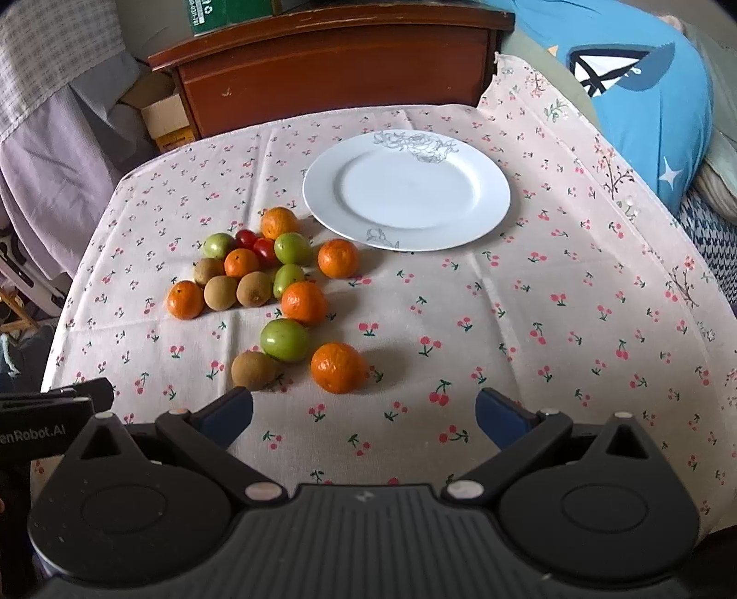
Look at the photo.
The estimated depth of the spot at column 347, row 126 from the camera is 0.416 meters.
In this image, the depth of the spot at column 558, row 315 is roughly 0.235 meters.
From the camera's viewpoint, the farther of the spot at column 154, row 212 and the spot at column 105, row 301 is the spot at column 154, row 212.
